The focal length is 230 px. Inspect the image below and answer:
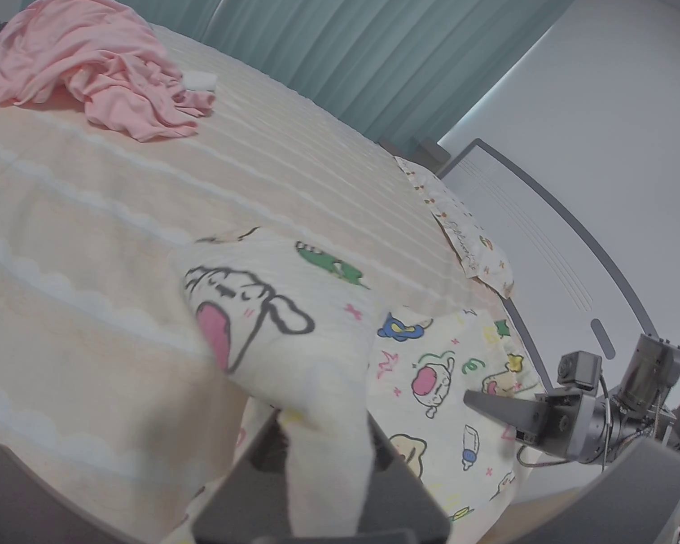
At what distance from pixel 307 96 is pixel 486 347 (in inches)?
59.62

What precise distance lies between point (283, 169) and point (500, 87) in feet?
5.979

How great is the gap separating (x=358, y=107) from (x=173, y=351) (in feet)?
5.294

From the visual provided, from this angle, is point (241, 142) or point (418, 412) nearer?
point (418, 412)

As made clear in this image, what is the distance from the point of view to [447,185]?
4.349 ft

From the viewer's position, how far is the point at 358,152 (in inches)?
30.15

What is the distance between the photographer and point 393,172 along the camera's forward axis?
0.911m

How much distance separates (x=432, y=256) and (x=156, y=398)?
564 mm

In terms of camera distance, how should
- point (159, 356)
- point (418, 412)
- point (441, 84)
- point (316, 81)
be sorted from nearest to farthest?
point (159, 356), point (418, 412), point (316, 81), point (441, 84)

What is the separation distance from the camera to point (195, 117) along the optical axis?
0.889 feet

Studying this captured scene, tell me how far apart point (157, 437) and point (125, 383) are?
0.034 metres

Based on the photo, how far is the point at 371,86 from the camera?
3.882ft

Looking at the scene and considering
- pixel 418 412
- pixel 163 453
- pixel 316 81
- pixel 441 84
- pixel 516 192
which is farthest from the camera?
pixel 441 84

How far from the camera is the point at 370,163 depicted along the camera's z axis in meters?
0.760

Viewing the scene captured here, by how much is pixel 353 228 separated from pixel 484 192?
1.130 meters

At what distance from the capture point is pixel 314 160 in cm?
44.1

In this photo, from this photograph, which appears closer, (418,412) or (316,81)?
(418,412)

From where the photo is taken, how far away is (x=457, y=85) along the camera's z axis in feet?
3.987

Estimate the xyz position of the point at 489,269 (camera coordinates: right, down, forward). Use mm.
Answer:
(501, -6, 711)

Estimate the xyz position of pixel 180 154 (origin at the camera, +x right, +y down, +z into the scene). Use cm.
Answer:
(-17.8, -13.3, 20.8)

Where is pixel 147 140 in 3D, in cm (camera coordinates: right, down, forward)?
(-21.3, -14.7, 18.5)

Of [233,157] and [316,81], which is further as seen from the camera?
[316,81]

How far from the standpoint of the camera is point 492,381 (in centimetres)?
17.6
